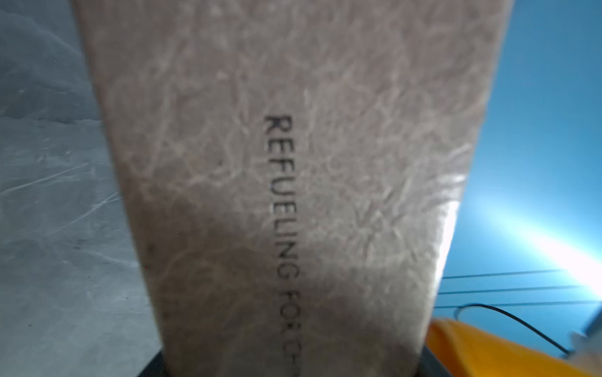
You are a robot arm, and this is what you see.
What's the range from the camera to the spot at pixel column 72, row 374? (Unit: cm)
Roughly 19.3 centimeters
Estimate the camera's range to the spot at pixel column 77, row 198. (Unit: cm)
Roughly 21.2 centimeters
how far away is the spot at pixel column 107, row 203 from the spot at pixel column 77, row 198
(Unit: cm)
Roughly 2.6 centimeters
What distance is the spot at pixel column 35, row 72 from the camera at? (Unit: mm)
Roughly 194 millimeters
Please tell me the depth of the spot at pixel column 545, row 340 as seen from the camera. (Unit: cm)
Roughly 55.8 centimeters
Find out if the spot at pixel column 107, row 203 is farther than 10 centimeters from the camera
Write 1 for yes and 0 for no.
1
